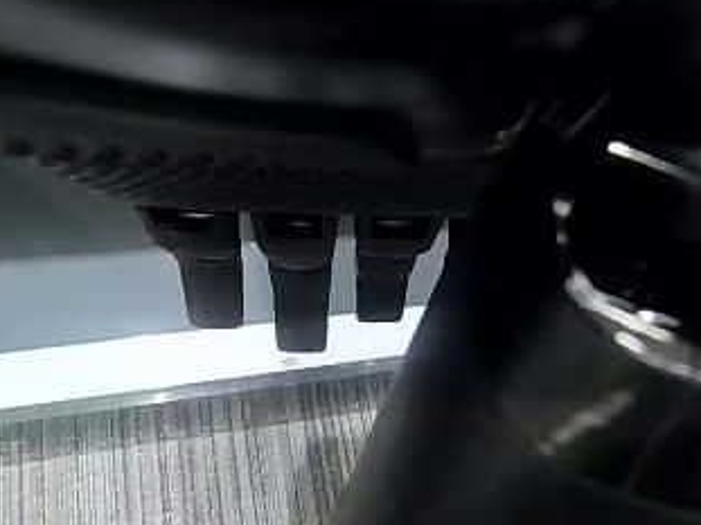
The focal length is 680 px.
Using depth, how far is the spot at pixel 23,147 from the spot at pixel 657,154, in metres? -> 0.057 m
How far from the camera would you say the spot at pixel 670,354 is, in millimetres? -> I'd say 56 mm.
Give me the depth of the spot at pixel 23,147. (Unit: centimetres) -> It's 6.6 cm away.
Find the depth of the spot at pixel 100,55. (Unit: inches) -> About 2.3 in from the camera.
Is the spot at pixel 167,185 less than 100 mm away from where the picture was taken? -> Yes.
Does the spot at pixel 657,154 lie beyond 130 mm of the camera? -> No.
